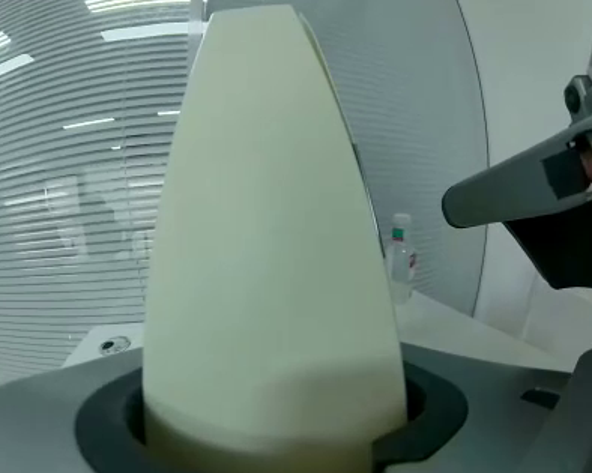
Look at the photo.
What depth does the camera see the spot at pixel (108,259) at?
41.2 cm.
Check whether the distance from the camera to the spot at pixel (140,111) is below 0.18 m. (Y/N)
N.
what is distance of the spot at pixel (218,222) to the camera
6.9 cm.
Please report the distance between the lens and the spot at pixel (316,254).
7.1 cm.
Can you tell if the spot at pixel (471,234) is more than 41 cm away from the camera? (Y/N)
Y.
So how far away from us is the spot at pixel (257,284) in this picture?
7.0 cm.
